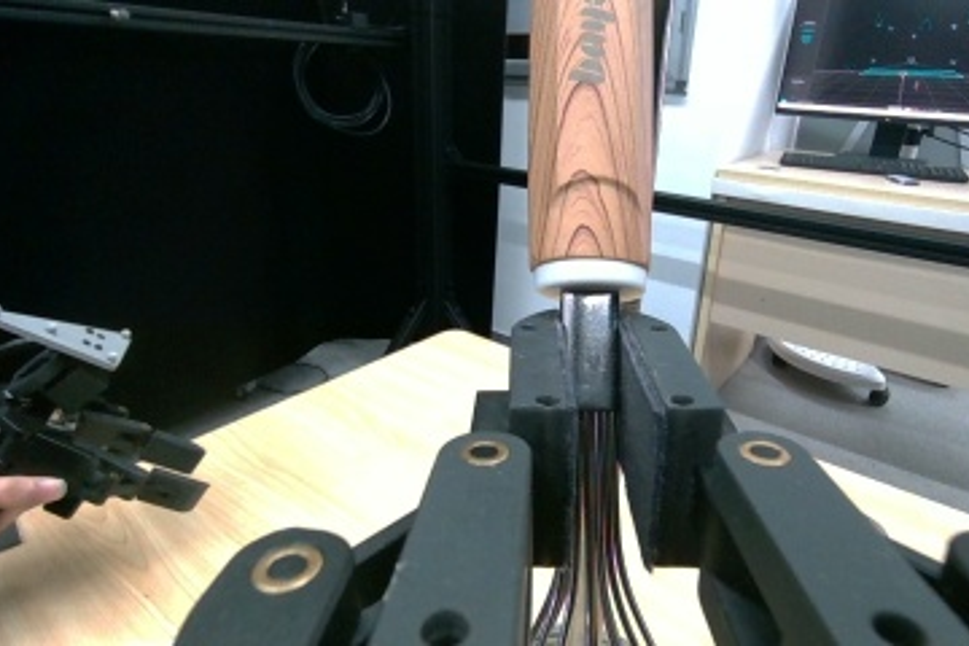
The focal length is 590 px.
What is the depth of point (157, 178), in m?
1.28
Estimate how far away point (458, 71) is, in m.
1.52
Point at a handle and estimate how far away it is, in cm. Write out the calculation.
Location: (590, 33)
Edge pixels: (531, 146), (652, 146)
Size in the image = 652 - 531 = 121 px
Actual size ~ 2.4 cm
Distance from the camera = focal length * actual size / size in the image = 590 * 2.4 / 121 = 11.7 cm
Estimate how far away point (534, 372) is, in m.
0.09
